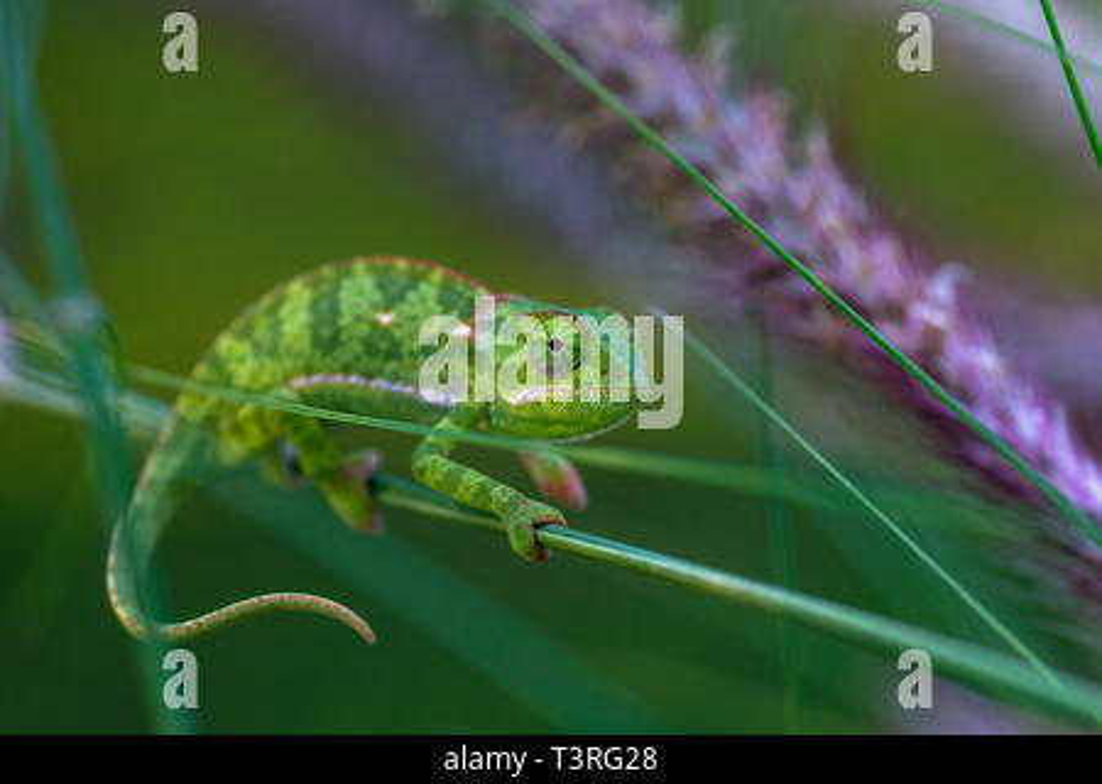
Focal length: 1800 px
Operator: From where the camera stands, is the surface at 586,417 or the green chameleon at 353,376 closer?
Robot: the surface at 586,417
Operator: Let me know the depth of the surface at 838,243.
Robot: 30 centimeters
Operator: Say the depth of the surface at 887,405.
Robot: 30 centimeters
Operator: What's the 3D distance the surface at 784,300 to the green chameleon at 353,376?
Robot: 8 centimeters
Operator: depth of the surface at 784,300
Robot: 31 centimeters
